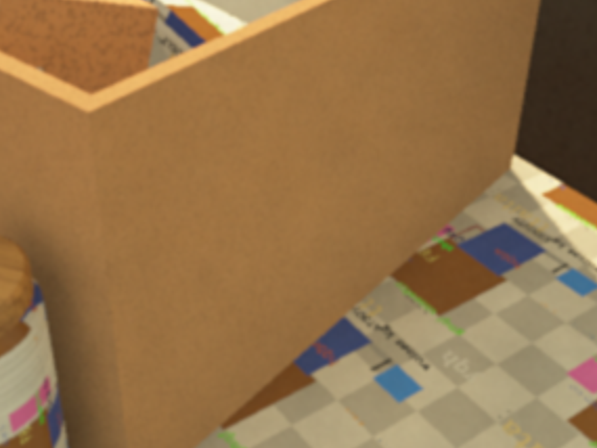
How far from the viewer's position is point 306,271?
503mm

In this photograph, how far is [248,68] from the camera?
1.269 ft

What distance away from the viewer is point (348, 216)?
1.697 ft

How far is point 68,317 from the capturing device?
0.409 m

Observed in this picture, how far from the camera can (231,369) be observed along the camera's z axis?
18.85 inches

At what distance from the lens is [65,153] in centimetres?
34.6

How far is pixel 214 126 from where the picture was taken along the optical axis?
385mm

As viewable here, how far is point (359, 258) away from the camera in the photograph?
0.550 meters
